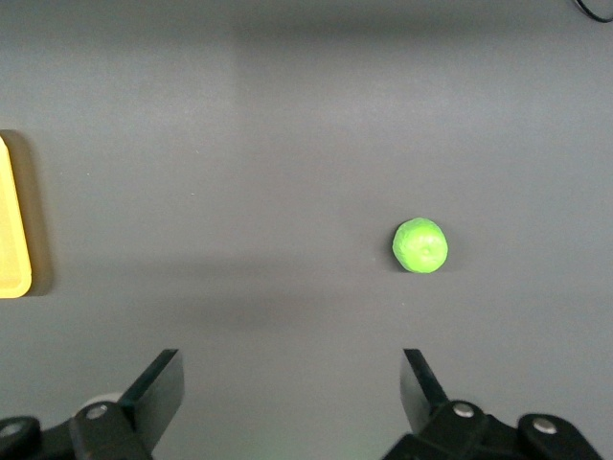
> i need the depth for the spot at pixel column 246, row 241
approximately 57.1 cm
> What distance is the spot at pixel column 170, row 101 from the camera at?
approximately 53.4 cm
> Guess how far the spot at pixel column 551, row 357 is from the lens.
approximately 58.8 cm
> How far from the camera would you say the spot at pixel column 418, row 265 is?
approximately 50.0 cm
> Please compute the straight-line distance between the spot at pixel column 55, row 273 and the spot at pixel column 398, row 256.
approximately 54.6 cm
